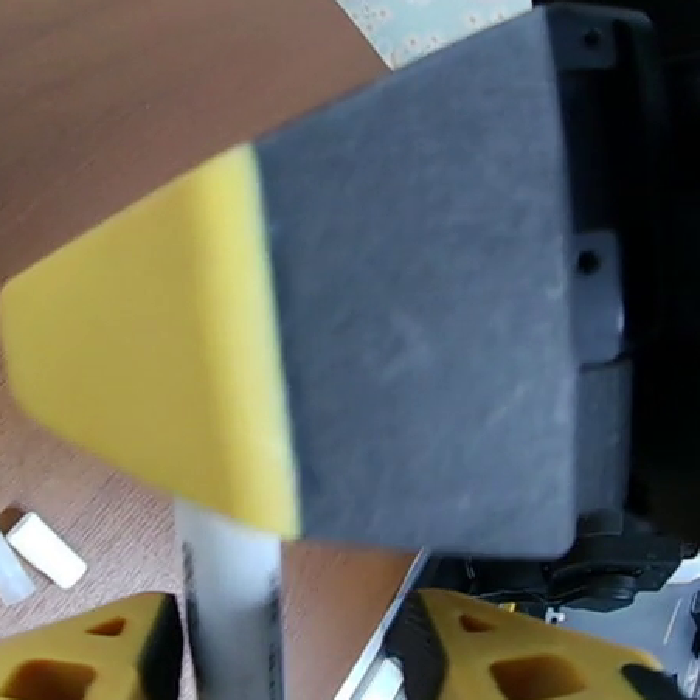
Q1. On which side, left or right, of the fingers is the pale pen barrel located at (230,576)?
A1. left

